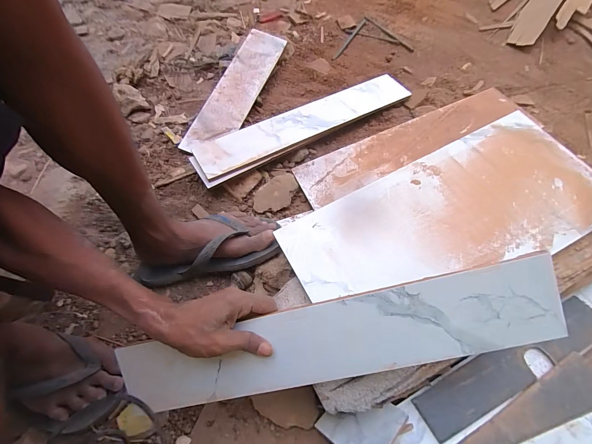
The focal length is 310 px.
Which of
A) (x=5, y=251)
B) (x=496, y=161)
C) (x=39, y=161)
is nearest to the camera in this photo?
(x=5, y=251)

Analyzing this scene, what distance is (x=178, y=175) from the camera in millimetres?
624

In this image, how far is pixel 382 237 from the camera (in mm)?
463

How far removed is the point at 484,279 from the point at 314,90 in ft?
1.993

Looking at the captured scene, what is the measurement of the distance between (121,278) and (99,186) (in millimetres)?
148

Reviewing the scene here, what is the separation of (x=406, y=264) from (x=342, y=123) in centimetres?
34.8

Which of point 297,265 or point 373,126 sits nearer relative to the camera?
point 297,265

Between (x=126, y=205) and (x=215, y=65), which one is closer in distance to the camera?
(x=126, y=205)

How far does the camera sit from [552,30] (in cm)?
79.0

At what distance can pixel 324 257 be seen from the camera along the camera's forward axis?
0.454 metres

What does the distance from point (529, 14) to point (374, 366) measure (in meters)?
0.964

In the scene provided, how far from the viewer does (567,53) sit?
77.8 centimetres

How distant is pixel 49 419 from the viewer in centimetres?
41.8

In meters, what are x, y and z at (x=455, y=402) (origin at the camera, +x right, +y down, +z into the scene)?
(0.215, 0.245, 0.425)

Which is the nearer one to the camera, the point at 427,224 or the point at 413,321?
the point at 413,321

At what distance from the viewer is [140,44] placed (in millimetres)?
850

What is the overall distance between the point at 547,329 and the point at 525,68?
2.317ft

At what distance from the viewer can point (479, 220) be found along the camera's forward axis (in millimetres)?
473

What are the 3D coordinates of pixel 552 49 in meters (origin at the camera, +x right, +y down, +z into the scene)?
(0.634, -0.428, 0.782)

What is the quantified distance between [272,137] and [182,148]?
19.9 centimetres

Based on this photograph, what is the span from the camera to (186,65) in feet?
2.616

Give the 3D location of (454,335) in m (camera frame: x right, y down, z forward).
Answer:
(0.169, 0.121, 0.334)

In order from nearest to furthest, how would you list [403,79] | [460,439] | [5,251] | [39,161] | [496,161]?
1. [5,251]
2. [460,439]
3. [496,161]
4. [39,161]
5. [403,79]
